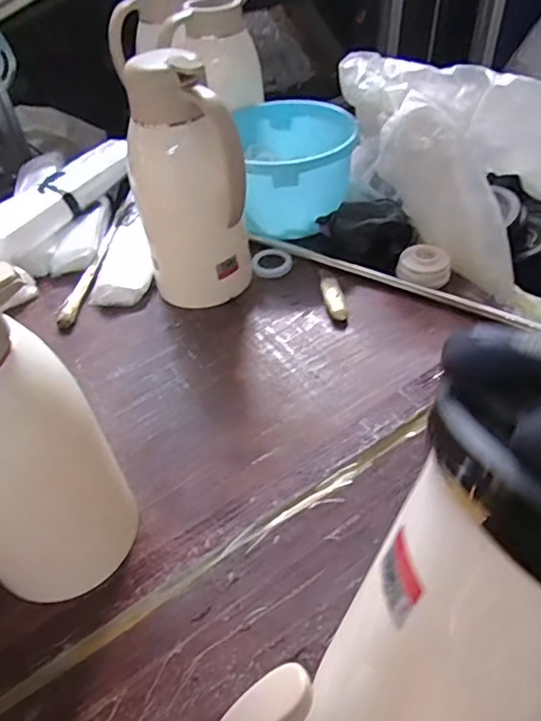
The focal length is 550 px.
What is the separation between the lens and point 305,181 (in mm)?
742

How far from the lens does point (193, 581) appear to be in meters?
0.47

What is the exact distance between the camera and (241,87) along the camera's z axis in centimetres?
87.8

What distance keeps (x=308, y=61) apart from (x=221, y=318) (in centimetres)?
223.1

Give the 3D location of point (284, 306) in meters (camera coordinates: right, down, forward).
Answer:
(0.018, -0.071, 0.714)

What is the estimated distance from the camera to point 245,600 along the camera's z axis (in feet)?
1.48

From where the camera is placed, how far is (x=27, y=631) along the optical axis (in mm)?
451

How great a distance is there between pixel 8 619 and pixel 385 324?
499 mm

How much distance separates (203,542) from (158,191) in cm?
40.5

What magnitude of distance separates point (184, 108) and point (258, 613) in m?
0.49

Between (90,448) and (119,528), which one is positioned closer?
(90,448)

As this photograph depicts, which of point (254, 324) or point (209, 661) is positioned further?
point (254, 324)

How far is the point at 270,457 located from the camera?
1.802ft

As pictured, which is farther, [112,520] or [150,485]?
[150,485]

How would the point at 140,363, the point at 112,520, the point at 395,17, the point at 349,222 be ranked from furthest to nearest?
the point at 395,17 > the point at 349,222 > the point at 140,363 > the point at 112,520

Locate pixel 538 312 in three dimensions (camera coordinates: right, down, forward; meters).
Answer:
(0.348, -0.063, 0.714)

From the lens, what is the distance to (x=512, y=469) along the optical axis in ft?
0.56

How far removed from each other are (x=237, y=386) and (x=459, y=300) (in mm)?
299

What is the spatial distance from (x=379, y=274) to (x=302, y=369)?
0.612 feet

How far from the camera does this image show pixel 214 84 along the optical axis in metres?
0.86

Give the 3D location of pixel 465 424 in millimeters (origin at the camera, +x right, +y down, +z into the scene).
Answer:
(67, 22, 189)

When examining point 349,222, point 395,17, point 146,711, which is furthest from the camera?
point 395,17

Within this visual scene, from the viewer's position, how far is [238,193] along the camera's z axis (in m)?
0.61
